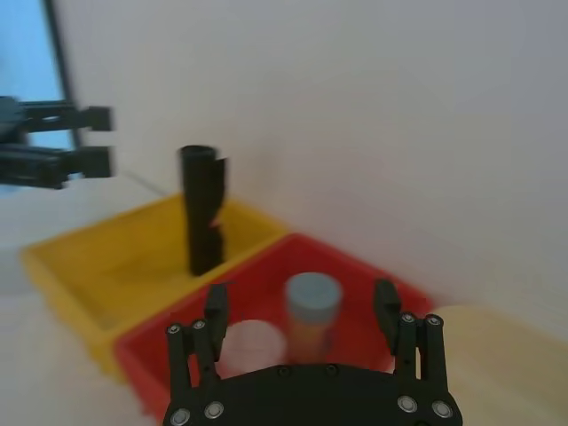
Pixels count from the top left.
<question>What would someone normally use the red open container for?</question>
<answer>It is normally used for holding and sorting loose items.</answer>
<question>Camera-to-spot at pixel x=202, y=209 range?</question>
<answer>0.389 m</answer>
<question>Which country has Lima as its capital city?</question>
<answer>Lima is the capital of Peru.</answer>
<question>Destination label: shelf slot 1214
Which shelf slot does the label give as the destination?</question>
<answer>Shelf slot 1214</answer>
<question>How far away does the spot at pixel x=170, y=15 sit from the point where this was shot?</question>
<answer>0.460 m</answer>
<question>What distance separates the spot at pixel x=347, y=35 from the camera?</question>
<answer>0.327 m</answer>
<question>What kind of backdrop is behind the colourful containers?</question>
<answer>Behind them is a plain, pale wall.</answer>
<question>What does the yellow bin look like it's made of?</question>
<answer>Probably plastic</answer>
